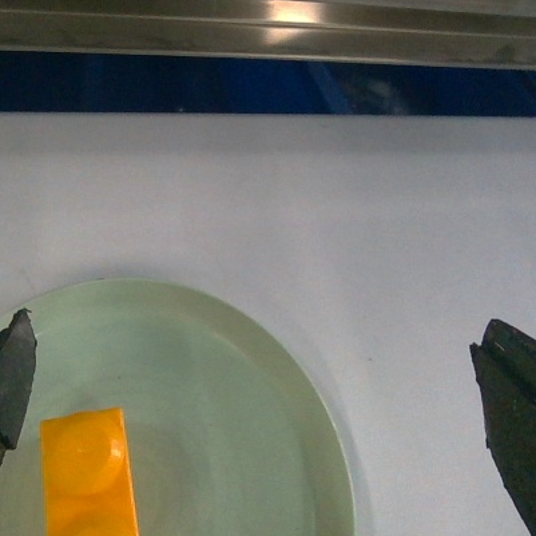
The forward offset of the green plate from the gripper's fingertips along the tool axis is nine centimetres.
To center on the yellow block, the arm must translate left.
For the fingertips to be even with the yellow block, the arm must advance three centimetres.
In the wrist camera image, pointing straight at the green plate requires the gripper to move down.
